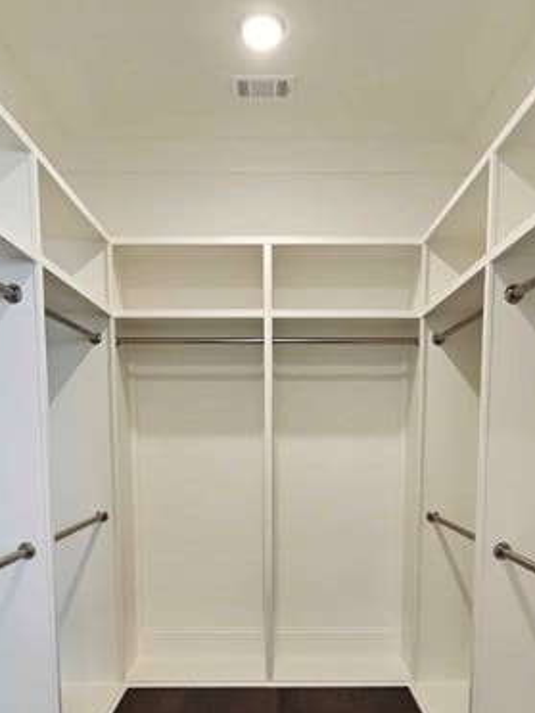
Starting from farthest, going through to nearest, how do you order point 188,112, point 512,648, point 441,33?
point 188,112
point 441,33
point 512,648

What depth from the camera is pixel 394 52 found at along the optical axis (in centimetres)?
261

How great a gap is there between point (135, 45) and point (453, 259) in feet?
5.13

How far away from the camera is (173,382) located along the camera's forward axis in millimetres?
3245

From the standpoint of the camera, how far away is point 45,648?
1917 mm

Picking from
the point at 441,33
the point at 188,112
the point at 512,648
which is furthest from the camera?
the point at 188,112

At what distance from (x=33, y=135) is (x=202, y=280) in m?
0.96

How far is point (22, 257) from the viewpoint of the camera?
2062 millimetres

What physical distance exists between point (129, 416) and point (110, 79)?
149cm

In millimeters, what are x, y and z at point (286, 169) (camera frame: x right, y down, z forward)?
(101, -868, 3288)

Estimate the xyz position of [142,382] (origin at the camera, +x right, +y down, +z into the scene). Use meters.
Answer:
(-0.68, 0.19, 3.25)

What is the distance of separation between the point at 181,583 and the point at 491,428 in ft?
6.53

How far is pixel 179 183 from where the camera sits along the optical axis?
330cm

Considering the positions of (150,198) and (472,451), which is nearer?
(472,451)

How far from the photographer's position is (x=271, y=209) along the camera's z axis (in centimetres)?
329

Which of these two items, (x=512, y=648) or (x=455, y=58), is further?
(x=455, y=58)

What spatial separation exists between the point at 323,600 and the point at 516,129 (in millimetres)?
2357

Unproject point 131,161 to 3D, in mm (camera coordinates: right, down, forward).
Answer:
(-683, -899, 3294)

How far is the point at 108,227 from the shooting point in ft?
10.7

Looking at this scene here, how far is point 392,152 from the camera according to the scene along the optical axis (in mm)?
3259

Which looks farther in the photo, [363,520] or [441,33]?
[363,520]

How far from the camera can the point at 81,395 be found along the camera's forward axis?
2.81m

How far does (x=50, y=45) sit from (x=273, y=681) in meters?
2.88
